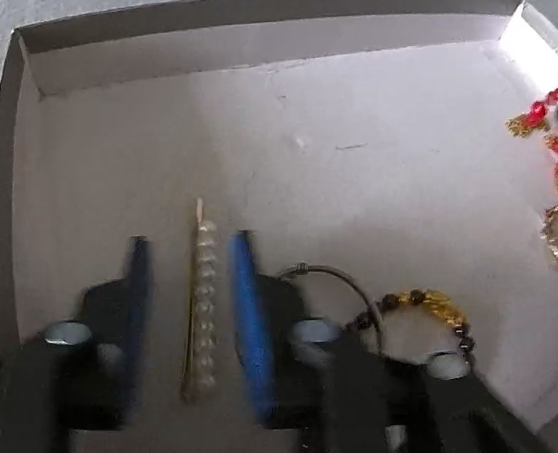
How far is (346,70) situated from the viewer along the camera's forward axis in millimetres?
201

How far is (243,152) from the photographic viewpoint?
166 mm

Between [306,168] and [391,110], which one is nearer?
[306,168]

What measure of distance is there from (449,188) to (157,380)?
13.5 centimetres

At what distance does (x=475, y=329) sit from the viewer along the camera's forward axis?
0.488 feet

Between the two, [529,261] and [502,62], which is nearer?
[529,261]

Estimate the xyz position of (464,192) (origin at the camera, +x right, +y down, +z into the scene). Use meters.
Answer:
(0.081, -0.011, 0.179)

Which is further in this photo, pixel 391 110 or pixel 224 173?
pixel 391 110

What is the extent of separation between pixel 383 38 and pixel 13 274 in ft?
0.65

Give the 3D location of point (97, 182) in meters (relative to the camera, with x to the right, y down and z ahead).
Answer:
(-0.064, -0.014, 0.146)

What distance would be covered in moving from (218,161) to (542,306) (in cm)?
14.7

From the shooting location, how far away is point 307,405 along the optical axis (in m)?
0.07

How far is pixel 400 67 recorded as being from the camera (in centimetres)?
21.0

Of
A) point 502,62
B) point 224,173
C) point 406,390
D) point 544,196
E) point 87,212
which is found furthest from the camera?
point 502,62

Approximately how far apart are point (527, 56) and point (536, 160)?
87 millimetres

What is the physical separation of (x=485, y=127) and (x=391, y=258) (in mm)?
99

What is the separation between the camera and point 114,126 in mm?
159

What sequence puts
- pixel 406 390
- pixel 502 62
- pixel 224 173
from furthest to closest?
pixel 502 62
pixel 224 173
pixel 406 390

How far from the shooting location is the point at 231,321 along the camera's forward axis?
0.13 metres

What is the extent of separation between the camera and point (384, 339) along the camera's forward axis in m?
0.14

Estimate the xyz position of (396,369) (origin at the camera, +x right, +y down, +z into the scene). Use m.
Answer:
(0.025, 0.030, 0.085)

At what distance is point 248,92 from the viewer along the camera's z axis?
0.596 ft

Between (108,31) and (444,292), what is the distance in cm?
16.0
